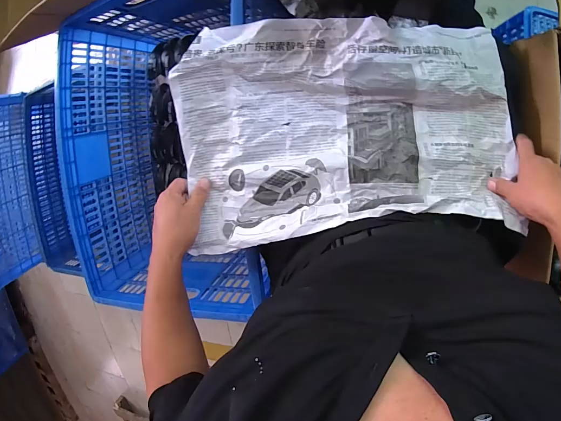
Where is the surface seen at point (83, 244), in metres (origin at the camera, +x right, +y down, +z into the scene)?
(-0.473, 0.068, 0.687)

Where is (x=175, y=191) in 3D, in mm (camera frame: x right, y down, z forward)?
(-169, -32, 516)

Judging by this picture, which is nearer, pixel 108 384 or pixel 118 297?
pixel 118 297

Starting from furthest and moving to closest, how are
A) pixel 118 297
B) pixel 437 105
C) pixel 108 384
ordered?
pixel 108 384
pixel 118 297
pixel 437 105

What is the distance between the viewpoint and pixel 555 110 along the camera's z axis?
36.6 centimetres

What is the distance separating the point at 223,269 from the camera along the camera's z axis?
78.5 centimetres

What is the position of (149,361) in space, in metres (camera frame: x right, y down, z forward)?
(-0.189, 0.197, 0.401)

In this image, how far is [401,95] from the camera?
434 millimetres

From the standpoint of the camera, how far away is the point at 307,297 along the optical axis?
0.28 metres

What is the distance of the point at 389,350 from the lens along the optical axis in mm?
203

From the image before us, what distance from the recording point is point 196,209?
506mm

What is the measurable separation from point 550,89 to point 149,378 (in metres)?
0.73

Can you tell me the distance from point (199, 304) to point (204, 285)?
85 millimetres

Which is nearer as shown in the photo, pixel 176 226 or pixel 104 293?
pixel 176 226

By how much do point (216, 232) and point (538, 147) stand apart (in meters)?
0.54

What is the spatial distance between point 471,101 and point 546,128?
0.14 metres

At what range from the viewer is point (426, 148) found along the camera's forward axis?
43.3cm

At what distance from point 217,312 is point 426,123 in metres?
0.49

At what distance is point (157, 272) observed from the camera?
0.45 m

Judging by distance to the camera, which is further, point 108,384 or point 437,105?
point 108,384

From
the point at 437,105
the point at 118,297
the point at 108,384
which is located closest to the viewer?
the point at 437,105

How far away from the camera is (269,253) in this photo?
22.11 inches

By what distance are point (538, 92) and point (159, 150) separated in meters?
0.91
